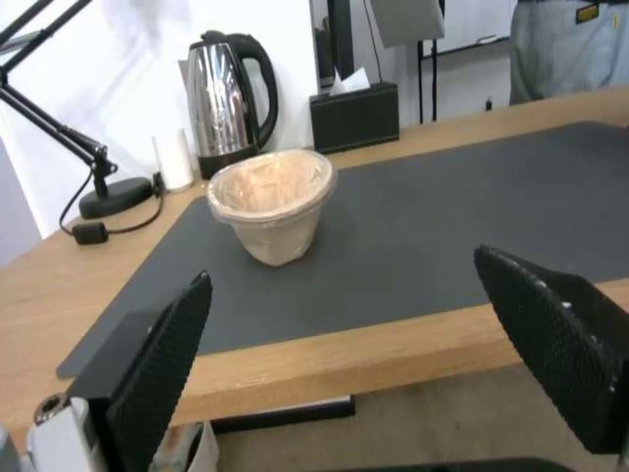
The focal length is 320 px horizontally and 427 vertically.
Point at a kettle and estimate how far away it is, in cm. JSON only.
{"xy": [228, 133], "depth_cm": 69.7}
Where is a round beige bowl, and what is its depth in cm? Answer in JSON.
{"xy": [272, 195], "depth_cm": 45.1}
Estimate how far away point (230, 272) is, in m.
0.369
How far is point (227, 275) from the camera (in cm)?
36.4
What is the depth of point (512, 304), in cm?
10.2
